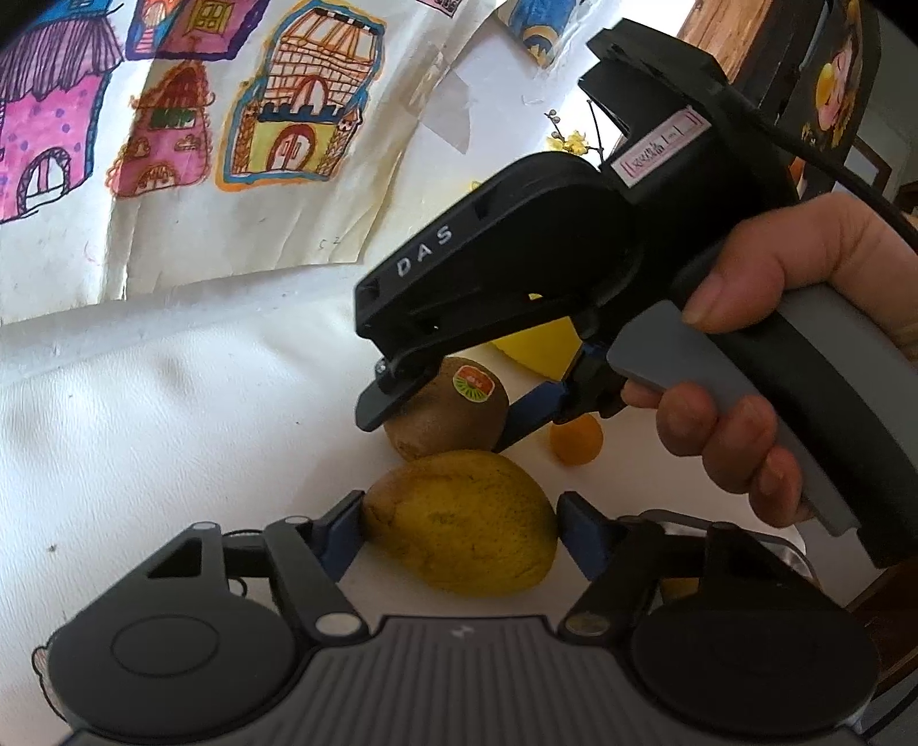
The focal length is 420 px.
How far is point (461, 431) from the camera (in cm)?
17.4
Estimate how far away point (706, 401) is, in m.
0.096
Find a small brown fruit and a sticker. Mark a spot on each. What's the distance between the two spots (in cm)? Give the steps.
Small brown fruit: at (460, 410), depth ≈ 17.5 cm
Sticker: at (470, 379), depth ≈ 18.5 cm
Offset in the image plane ≈ 1.4 cm
Depth offset = 18.5 − 17.5 = 1.0 cm
Total distance = √(offset in the image plane² + depth offset²) = √(1.4² + 1.0²) = 1.7 cm
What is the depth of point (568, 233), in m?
0.106
